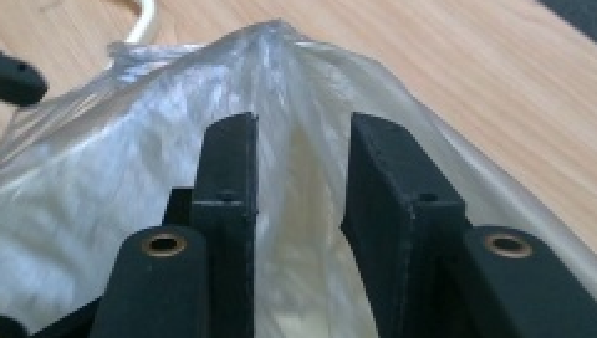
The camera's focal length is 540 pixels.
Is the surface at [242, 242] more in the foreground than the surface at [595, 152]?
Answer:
Yes.
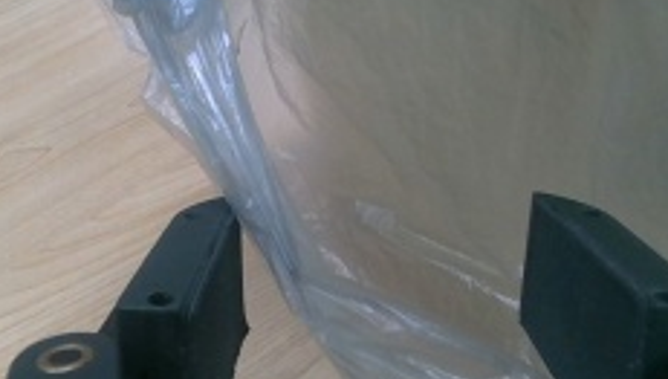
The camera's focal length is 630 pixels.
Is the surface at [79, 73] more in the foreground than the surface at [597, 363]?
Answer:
No.
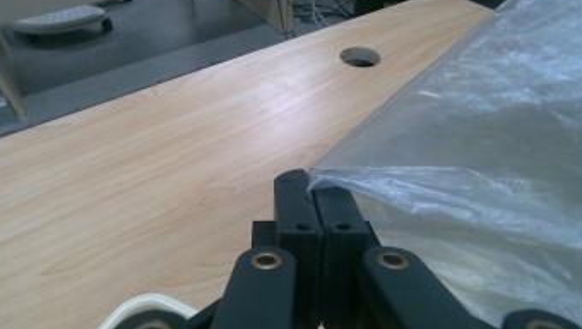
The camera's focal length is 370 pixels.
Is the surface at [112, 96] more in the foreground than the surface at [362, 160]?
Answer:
No.
